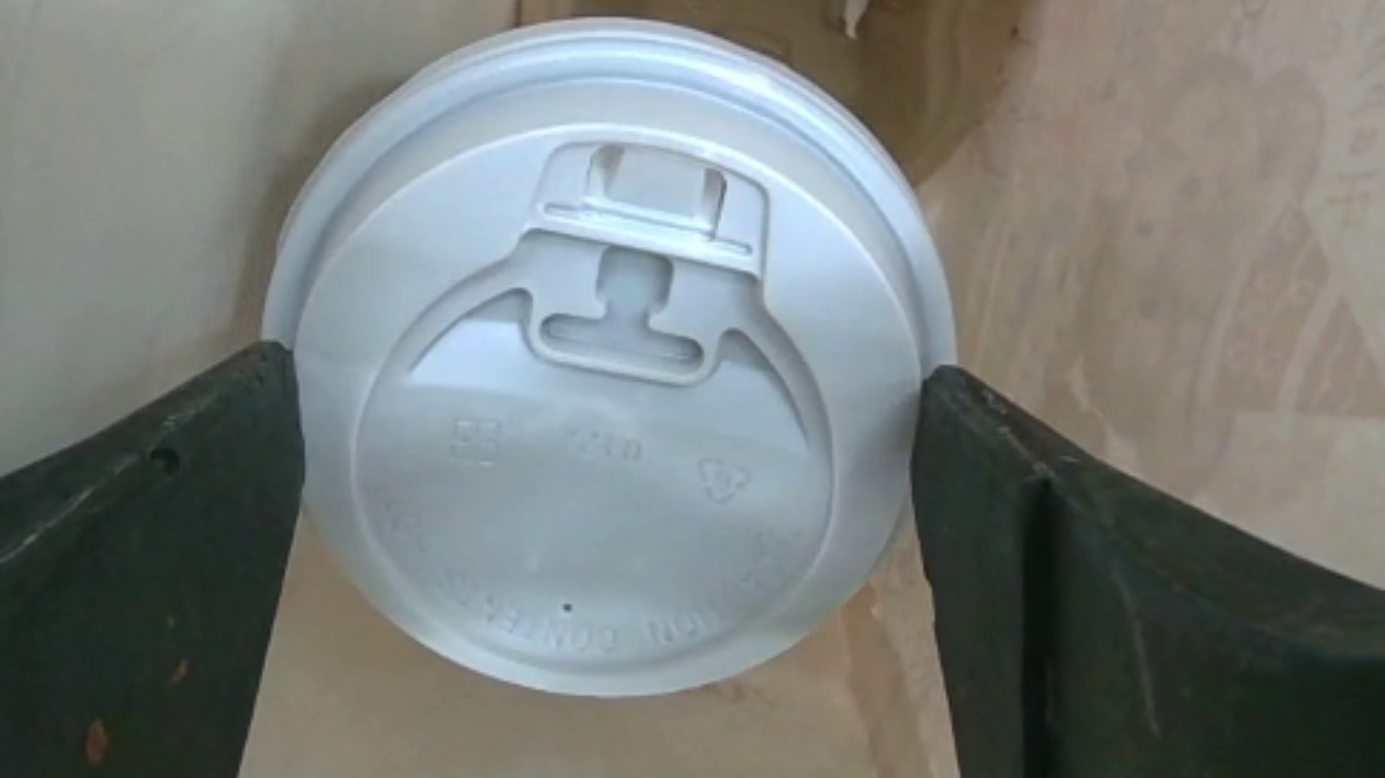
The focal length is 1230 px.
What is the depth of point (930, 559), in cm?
13.6
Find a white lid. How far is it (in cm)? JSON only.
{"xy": [611, 303], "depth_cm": 14.3}
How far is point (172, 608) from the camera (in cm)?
10.7
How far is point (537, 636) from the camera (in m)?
0.155
